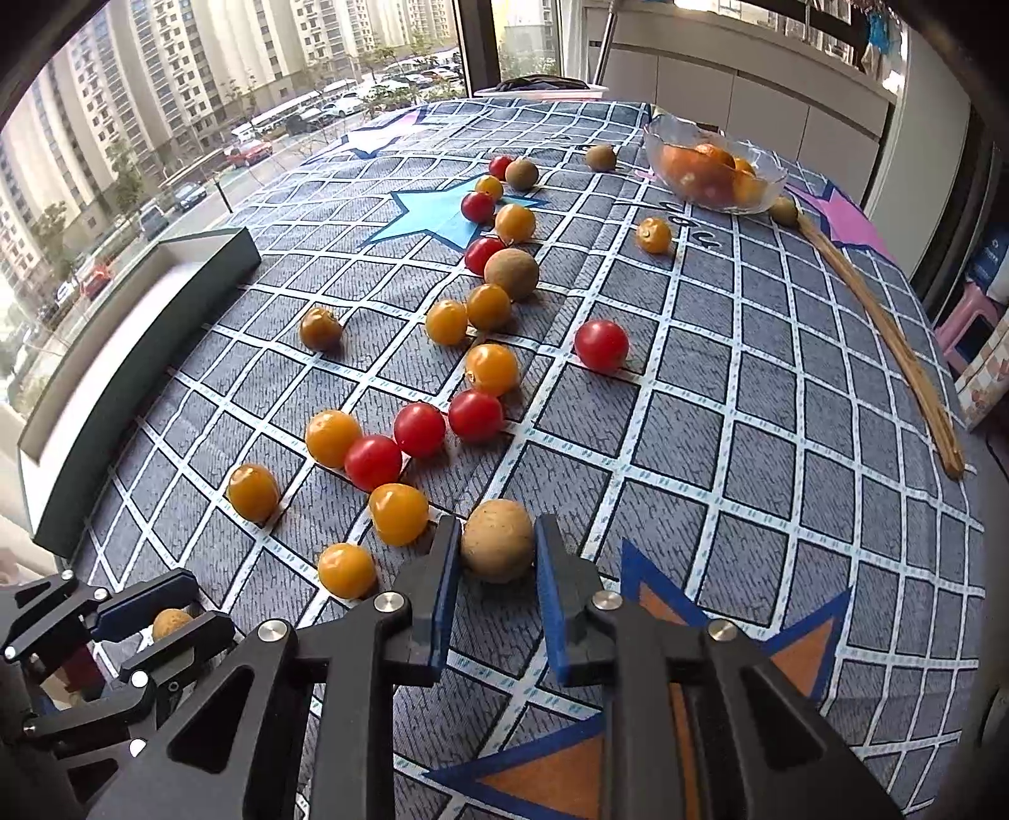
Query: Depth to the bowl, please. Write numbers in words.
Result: eight inches
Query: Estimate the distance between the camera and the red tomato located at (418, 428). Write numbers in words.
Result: five inches
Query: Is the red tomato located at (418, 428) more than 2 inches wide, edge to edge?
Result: no
